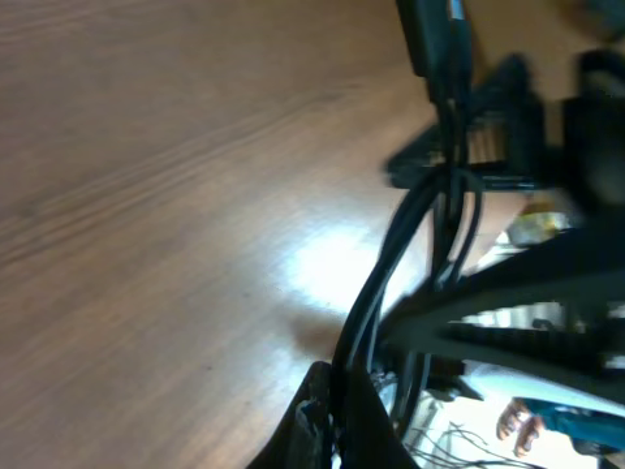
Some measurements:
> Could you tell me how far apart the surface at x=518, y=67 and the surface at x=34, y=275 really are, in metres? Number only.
0.404
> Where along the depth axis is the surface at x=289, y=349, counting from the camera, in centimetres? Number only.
52.2
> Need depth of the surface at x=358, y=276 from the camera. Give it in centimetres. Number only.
59.4
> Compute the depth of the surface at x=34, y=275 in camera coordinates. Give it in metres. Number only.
0.384
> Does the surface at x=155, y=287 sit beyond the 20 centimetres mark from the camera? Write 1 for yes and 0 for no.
1
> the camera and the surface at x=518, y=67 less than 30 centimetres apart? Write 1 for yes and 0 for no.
1
